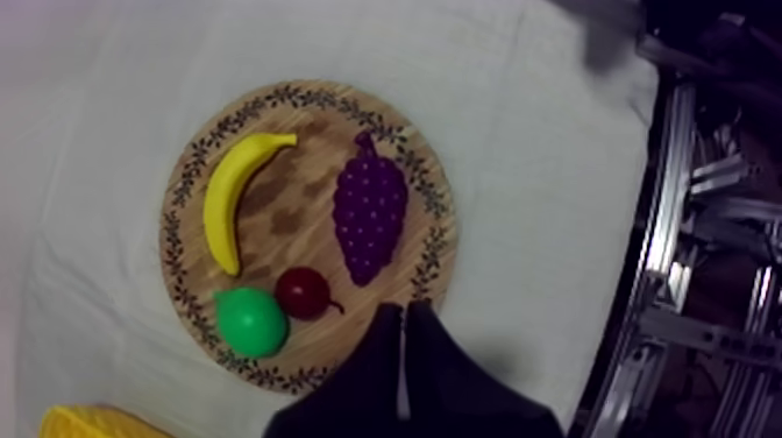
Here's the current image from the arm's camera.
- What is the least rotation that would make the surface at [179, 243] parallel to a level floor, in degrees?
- 4°
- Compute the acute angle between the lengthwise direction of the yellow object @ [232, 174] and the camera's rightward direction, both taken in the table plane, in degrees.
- 67°
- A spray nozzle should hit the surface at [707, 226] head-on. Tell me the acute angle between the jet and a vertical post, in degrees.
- 5°
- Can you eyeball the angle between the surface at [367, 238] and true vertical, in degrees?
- 64°
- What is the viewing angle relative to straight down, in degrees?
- 9°
